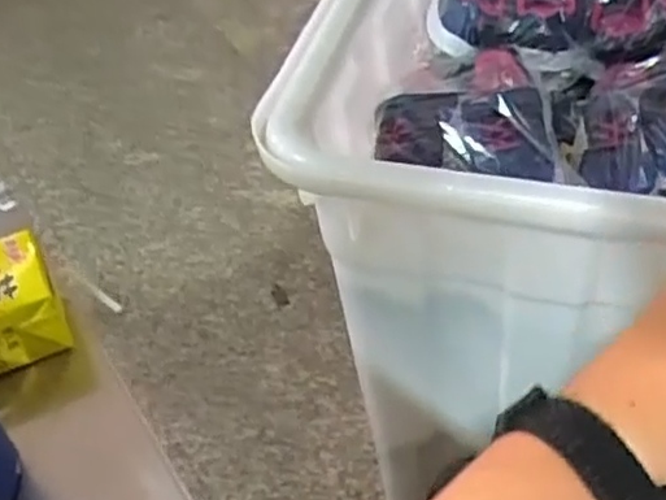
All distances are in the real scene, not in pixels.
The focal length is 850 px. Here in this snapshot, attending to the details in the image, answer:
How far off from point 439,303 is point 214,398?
0.65 meters

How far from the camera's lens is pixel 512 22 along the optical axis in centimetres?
99.8

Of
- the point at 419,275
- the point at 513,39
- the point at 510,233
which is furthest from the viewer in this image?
the point at 513,39

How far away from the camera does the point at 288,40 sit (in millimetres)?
1850

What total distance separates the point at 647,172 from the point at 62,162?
4.282 ft

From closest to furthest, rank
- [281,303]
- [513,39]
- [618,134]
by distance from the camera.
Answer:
1. [618,134]
2. [513,39]
3. [281,303]

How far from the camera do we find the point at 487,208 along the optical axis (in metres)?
0.65

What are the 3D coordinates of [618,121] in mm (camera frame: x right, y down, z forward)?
(296, -133, 866)

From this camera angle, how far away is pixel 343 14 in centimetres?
106.2

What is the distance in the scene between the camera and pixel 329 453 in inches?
48.39

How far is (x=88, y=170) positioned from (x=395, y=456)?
39.68 inches

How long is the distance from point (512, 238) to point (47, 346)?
36.2 cm

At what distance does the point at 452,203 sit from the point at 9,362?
13.33 inches

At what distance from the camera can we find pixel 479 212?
2.134ft

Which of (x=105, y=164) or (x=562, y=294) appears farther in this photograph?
(x=105, y=164)

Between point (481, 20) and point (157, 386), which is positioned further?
point (157, 386)

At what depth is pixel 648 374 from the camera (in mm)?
289

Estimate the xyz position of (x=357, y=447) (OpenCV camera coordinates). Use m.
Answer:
(0.036, 0.287, 1.228)

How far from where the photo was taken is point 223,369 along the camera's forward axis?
136.9 cm

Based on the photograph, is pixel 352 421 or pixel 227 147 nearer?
pixel 352 421

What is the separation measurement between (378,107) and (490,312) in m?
0.27

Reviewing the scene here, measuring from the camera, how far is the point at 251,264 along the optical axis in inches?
60.68

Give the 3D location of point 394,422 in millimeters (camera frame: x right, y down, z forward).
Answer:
(70, 198, 965)
